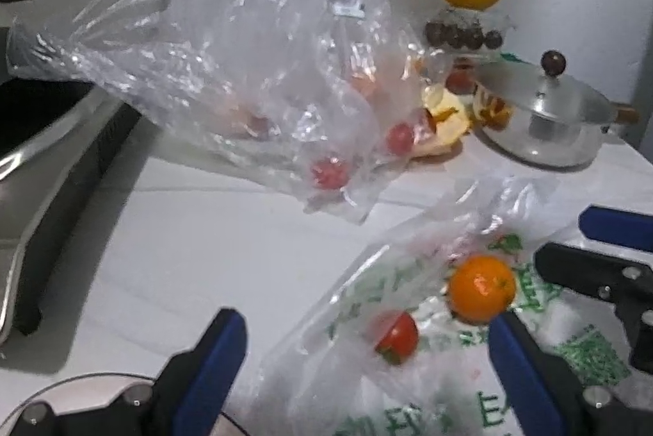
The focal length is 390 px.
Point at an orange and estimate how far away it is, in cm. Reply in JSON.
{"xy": [481, 288], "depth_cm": 21.2}
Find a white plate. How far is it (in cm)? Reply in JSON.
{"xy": [86, 392], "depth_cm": 14.3}
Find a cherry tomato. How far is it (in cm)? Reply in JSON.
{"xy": [399, 343], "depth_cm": 19.3}
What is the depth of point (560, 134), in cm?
34.1
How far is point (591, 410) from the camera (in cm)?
6.6
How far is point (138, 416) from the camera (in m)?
0.07
